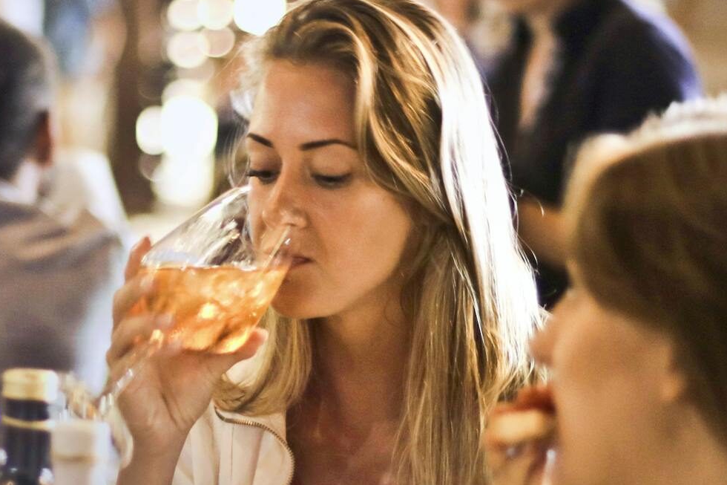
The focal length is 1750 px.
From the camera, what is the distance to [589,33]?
396 cm

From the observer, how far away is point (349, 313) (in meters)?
2.00

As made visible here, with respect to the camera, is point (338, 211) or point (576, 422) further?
point (338, 211)

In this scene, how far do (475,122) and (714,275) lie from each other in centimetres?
100

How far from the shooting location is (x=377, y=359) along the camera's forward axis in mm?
2008

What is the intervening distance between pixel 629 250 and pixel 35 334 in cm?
208

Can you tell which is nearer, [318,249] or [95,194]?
[318,249]

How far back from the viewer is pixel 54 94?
338cm

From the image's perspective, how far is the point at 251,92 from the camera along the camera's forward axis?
2043 mm

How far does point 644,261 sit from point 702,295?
0.04 meters

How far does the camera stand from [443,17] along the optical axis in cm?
202

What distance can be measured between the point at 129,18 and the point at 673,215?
8.93m

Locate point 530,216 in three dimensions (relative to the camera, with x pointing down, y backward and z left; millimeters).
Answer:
(-39, -2655, -252)

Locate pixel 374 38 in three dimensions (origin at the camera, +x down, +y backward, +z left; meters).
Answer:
(-0.22, -1.93, -0.01)

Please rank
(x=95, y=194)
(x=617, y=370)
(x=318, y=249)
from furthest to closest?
(x=95, y=194) > (x=318, y=249) > (x=617, y=370)

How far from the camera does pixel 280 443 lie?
1.96m

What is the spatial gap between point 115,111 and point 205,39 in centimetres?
63

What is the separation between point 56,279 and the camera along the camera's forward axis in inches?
118

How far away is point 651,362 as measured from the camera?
1032 mm

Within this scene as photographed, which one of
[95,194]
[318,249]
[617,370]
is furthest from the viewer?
[95,194]

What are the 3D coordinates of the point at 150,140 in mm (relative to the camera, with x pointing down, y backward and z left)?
(-559, -9830, 1176)

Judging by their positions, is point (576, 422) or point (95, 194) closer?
point (576, 422)

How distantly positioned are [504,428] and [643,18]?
2.73 metres
